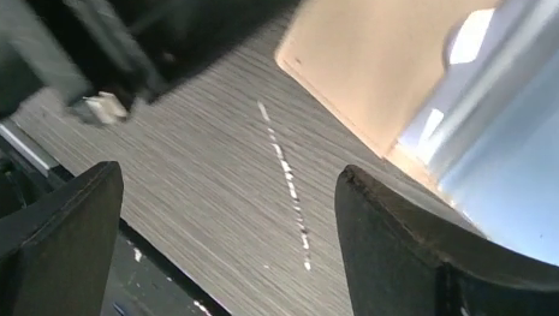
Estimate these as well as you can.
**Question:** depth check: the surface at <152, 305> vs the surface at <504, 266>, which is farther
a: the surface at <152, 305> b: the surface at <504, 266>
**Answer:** a

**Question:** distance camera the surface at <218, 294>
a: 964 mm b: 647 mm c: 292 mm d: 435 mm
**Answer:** c

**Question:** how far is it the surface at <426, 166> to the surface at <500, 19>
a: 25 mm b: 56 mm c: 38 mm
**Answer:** b

